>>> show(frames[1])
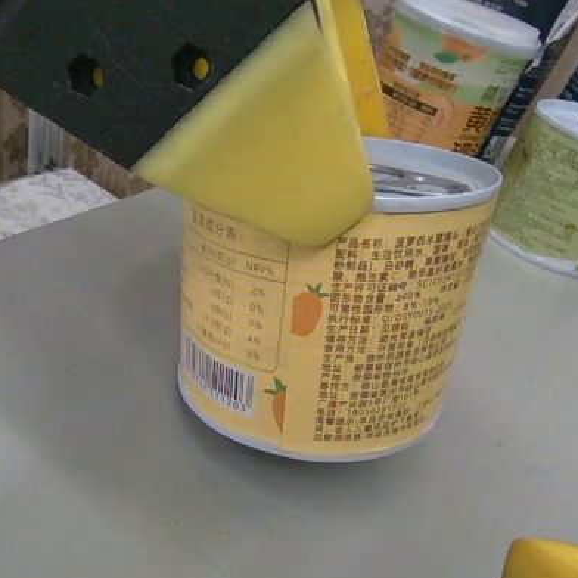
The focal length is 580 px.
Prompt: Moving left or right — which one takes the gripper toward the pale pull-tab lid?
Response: Right

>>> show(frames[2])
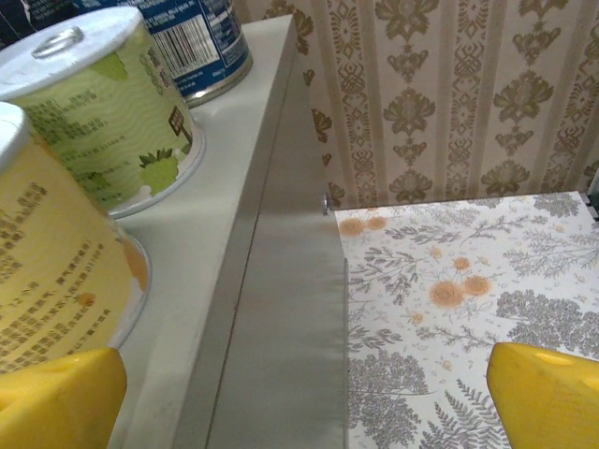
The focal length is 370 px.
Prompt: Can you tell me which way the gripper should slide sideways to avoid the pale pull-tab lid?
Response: Right

